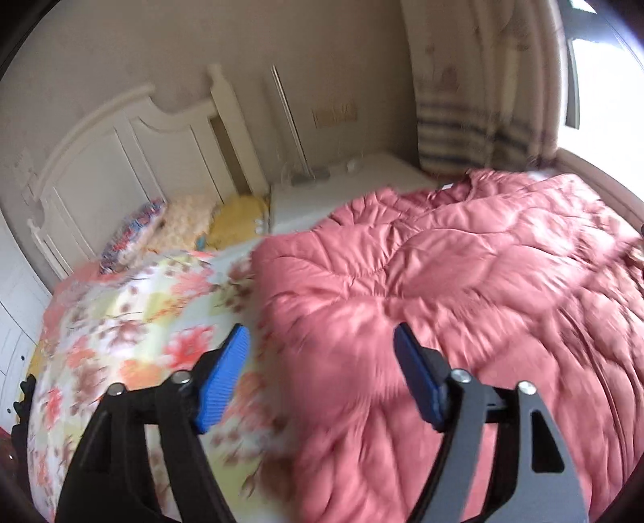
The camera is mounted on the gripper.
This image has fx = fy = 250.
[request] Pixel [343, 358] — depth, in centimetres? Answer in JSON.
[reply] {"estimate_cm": 15.4}
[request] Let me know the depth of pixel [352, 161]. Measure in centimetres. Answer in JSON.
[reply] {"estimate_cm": 86.6}
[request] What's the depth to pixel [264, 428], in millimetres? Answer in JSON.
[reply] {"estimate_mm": 171}
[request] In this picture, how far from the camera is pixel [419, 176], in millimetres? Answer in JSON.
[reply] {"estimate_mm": 735}
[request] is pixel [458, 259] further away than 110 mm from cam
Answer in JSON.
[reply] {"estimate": true}
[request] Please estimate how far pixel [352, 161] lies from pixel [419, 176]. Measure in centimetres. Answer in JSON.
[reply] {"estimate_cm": 26.0}
